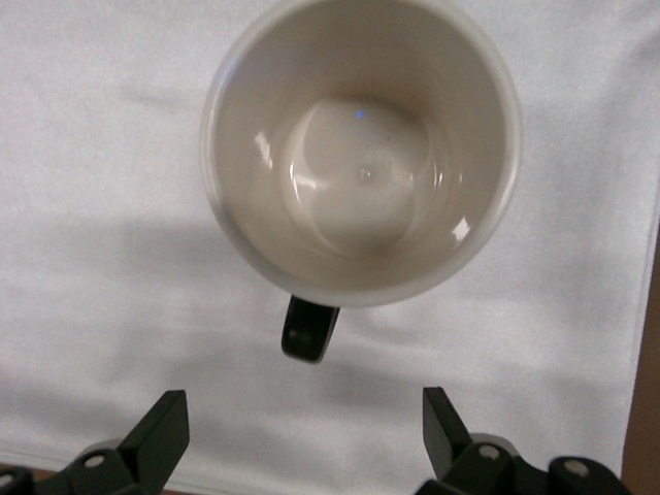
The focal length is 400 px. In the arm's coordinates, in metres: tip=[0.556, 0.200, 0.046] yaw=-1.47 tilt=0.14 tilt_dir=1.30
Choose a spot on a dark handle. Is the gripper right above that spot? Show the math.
Dark handle: at (310, 322)
Where the gripper would land: (320, 360)
Gap right in the image: about 0.004 m
Gap up in the image: about 0.032 m
Image right, in the arm's axes = (cos(yaw), sin(yaw)) = (cos(-1.47), sin(-1.47)) = (0.101, -0.995)
Image up, in the arm's axes = (-sin(yaw), cos(yaw)) = (0.995, 0.101)
Move = gap right * image right + gap up * image up = 0.004 * (0.101, -0.995) + 0.032 * (0.995, 0.101) = (0.032, -0.001) m
Target = tip + move = (0.556, 0.200) + (0.032, -0.001) = (0.588, 0.199) m
Length of the move = sqrt(0.032^2 + (-0.001)^2) = 0.032 m
Lined up (within 0.02 m)? 0.032 >= 0.02, so no
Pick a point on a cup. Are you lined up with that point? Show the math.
Cup: at (363, 123)
Where the gripper would land: (320, 360)
Gap right in the image: about 0.023 m
Gap up in the image: about 0.119 m
Image right, in the arm's axes = (cos(yaw), sin(yaw)) = (cos(-1.47), sin(-1.47)) = (0.101, -0.995)
Image up, in the arm's axes = (-sin(yaw), cos(yaw)) = (0.995, 0.101)
Move = gap right * image right + gap up * image up = 0.023 * (0.101, -0.995) + 0.119 * (0.995, 0.101) = (0.121, -0.011) m
Target = tip + move = (0.556, 0.200) + (0.121, -0.011) = (0.677, 0.189) m
Length of the move = sqrt(0.121^2 + (-0.011)^2) = 0.121 m
Lined up (within 0.02 m)? 0.121 >= 0.02, so no
